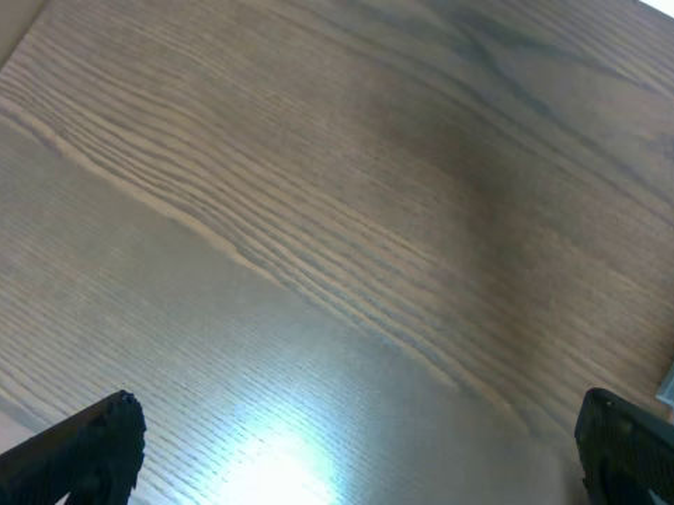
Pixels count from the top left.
Find the depth of the spot at (591, 267). Report lengths in cm. Return JSON.
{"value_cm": 34.8}
Q: distance between the spot at (181, 169) and the spot at (591, 267), in cm? Return JSON.
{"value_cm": 33.4}
Calculate the distance from the spot at (339, 307) to the spot at (670, 261). Report lengths in cm. Return JSON.
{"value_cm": 26.2}
Where along the depth axis is the spot at (670, 261), counting from the camera, in cm? Return JSON.
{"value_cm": 34.6}
Compute the depth of the spot at (205, 211) in camera coordinates. Report lengths in cm. Return JSON.
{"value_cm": 36.7}
